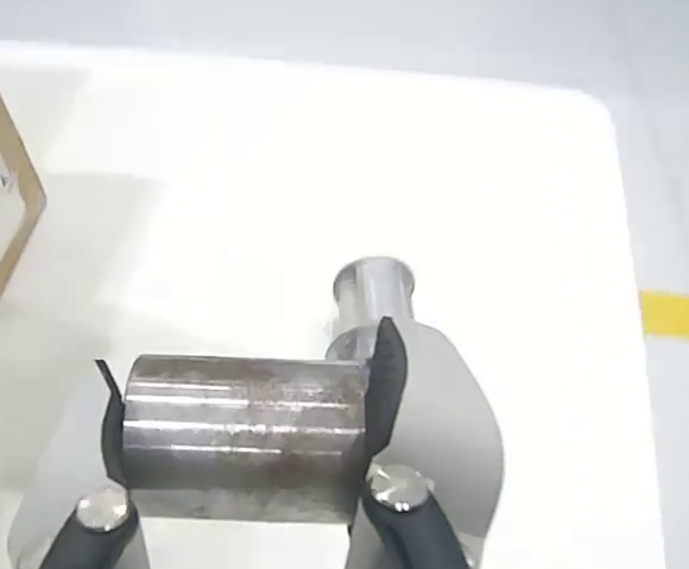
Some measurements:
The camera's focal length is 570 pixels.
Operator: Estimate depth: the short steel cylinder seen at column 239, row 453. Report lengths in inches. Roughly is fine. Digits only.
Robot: 4
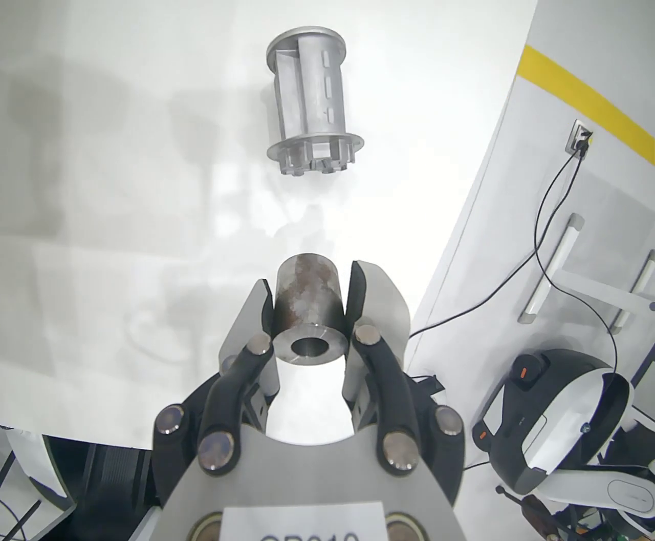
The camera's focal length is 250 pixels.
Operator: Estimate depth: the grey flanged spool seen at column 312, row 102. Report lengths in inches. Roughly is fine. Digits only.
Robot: 5
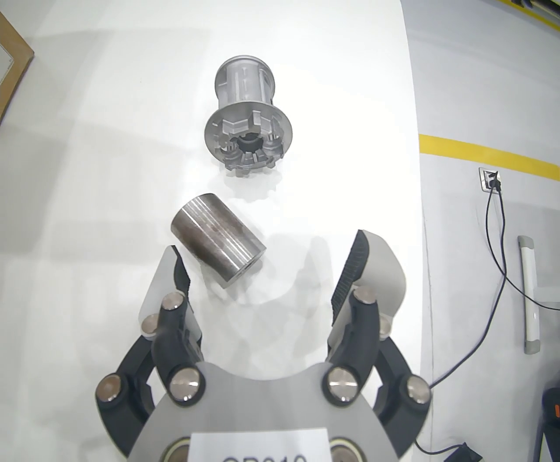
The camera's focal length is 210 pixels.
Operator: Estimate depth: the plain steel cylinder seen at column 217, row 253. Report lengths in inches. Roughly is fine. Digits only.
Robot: 5
